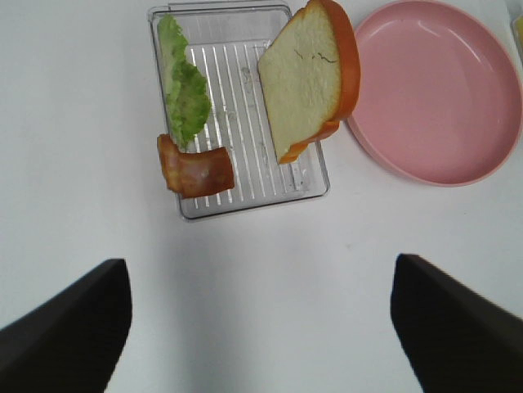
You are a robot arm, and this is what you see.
fingertips to the tray at pixel [230, 34] under 500 millimeters?
Answer: yes
fingertips to the plate at pixel [436, 116] under 510 millimeters?
Answer: yes
fingertips to the thick bread slice at pixel [309, 67] under 100 millimeters?
Answer: no
